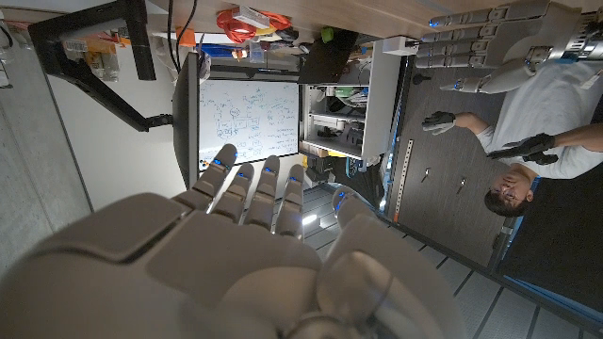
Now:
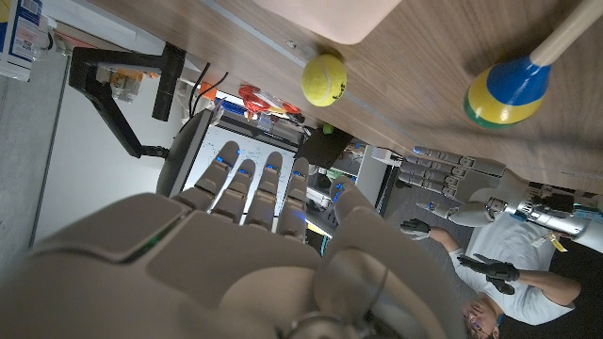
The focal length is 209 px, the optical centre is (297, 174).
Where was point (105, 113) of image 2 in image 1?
[96, 94]
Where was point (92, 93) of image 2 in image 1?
[72, 75]
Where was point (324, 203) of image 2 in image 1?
[339, 126]
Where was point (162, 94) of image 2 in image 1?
[138, 49]
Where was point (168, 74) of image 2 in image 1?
[133, 22]
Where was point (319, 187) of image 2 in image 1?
[332, 112]
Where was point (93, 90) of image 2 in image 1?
[72, 72]
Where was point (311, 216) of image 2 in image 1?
[328, 142]
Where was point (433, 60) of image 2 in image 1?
out of view
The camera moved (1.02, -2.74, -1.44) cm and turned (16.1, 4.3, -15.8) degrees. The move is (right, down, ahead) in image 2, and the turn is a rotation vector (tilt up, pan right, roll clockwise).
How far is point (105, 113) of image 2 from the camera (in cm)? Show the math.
In image 1: (96, 94)
Lens distortion: small, but non-square pixels can throw off triangulation
Depth by eye ~ 59.7 cm
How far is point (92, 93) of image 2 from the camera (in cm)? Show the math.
In image 1: (72, 75)
Lens distortion: small, but non-square pixels can throw off triangulation
Depth by eye ~ 54.0 cm
